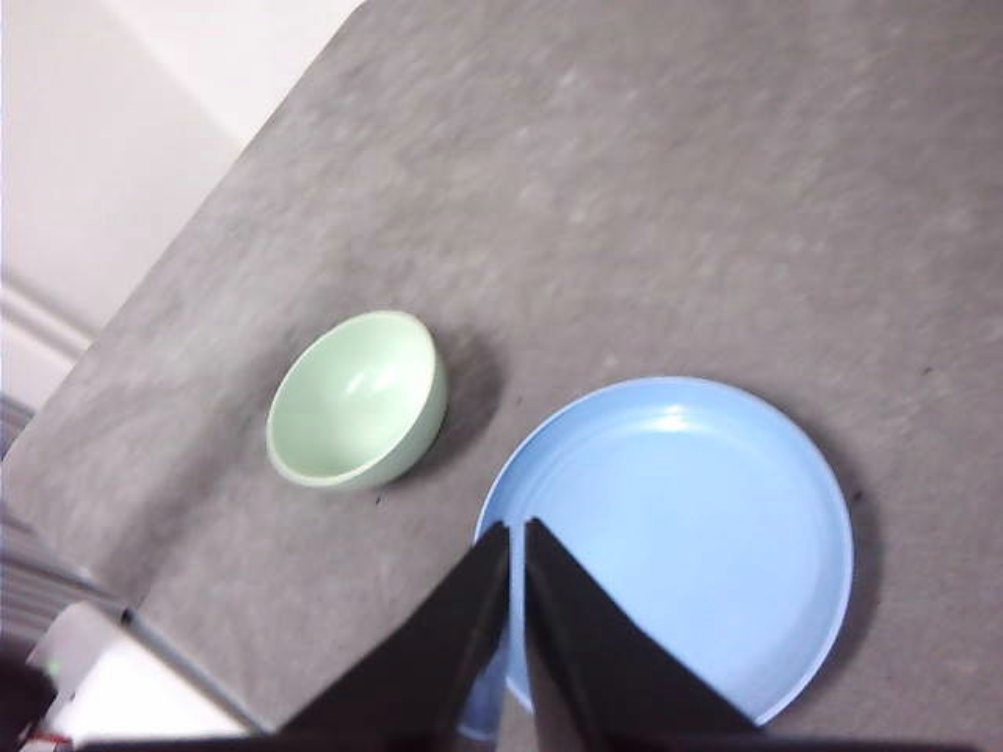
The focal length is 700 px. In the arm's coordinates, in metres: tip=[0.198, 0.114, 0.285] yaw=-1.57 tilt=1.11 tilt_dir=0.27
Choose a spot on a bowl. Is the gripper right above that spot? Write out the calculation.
Bowl: pixel (358, 400)
Where the gripper would land: below the image
Gap right in the image ≈ -0.261 m
Gap up in the image ≈ 0.273 m
Image right, in the arm's axes = (cos(yaw), sin(yaw)) = (cos(-1.57), sin(-1.57)) = (0.001, -1.000)
Image up, in the arm's axes = (-sin(yaw), cos(yaw)) = (1.000, 0.001)
Move = gap right × image right + gap up × image up = -0.261 × (0.001, -1.000) + 0.273 × (1.000, 0.001) = (0.273, 0.261) m
Target = tip + move = (0.198, 0.114) + (0.273, 0.261) = (0.471, 0.375) m
Length of the move = √(0.273² + 0.261²) = 0.378 m
Lined up (within 0.02 m)? 0.378 ≥ 0.02, so no
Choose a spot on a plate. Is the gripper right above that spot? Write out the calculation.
Plate: pixel (690, 533)
Where the gripper would land: below the image
Gap right in the image ≈ -0.024 m
Gap up in the image ≈ 0.117 m
Image right, in the arm's axes = (cos(yaw), sin(yaw)) = (cos(-1.57), sin(-1.57)) = (0.001, -1.000)
Image up, in the arm's axes = (-sin(yaw), cos(yaw)) = (1.000, 0.001)
Move = gap right × image right + gap up × image up = -0.024 × (0.001, -1.000) + 0.117 × (1.000, 0.001) = (0.117, 0.024) m
Target = tip + move = (0.198, 0.114) + (0.117, 0.024) = (0.315, 0.138) m
Length of the move = √(0.117² + 0.024²) = 0.119 m
Lined up (within 0.02 m)? 0.119 ≥ 0.02, so no
